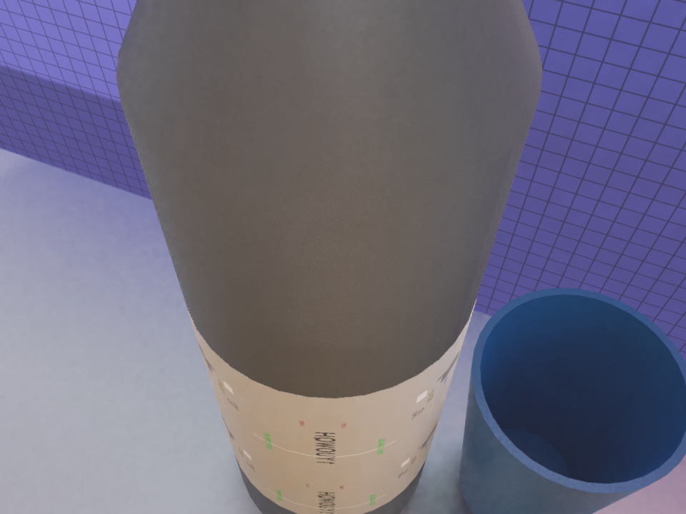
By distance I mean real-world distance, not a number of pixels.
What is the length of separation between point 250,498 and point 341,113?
0.254 meters

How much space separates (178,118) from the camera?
0.124 metres

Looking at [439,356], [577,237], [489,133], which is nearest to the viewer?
[489,133]

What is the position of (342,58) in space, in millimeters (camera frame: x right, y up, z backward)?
(0, 31, -111)

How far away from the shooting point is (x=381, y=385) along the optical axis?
0.609 feet

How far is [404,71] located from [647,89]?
0.327m

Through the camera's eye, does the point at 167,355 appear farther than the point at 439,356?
Yes

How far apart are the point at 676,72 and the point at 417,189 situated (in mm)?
315

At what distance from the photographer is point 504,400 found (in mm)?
320

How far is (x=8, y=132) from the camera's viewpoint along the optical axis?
700 millimetres

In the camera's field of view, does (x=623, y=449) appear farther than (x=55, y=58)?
No

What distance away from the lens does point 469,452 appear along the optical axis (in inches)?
11.03

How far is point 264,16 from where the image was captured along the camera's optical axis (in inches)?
4.32

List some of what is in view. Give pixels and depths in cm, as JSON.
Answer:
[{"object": "cup", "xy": [569, 405], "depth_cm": 31.3}]

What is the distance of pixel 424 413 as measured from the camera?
22.4 centimetres

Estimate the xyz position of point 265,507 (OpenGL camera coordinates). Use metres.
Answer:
(-0.033, -0.108, -0.304)

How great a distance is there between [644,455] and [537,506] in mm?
44

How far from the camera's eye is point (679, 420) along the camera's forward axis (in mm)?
243
